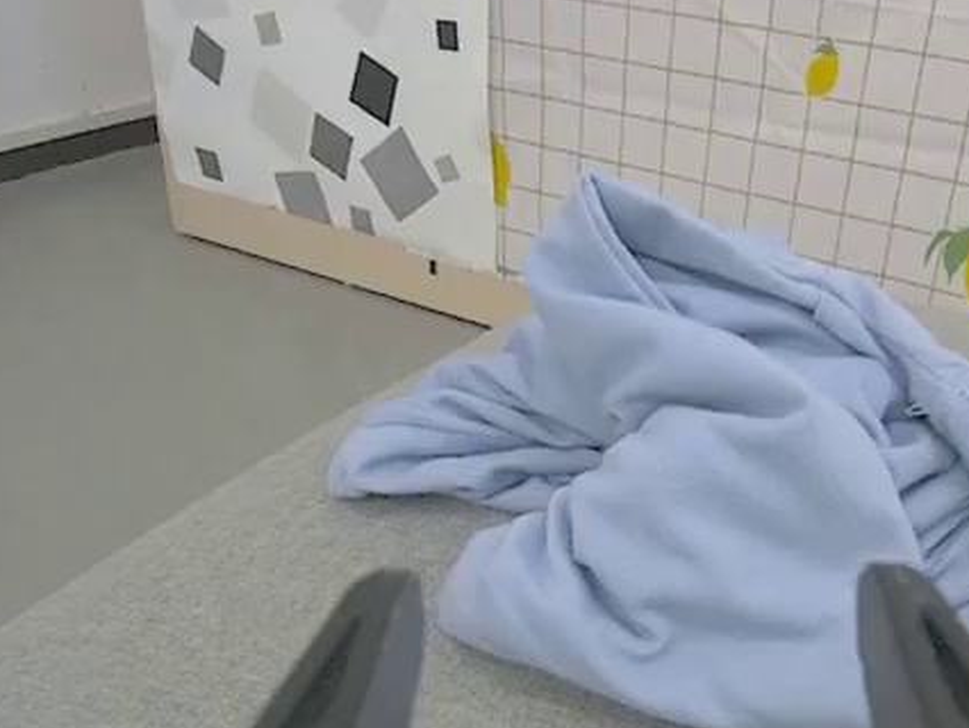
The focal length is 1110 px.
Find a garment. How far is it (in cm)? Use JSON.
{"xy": [729, 431], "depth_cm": 27.2}
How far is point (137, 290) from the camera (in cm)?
136.6
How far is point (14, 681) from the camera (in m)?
0.320
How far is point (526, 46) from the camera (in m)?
1.109
